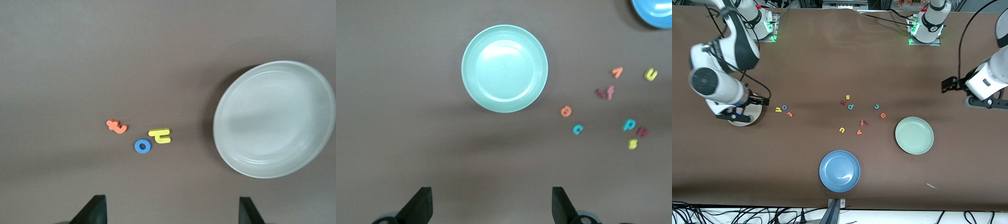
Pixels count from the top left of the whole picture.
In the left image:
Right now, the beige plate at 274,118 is 10.7 inches from the gripper tips.
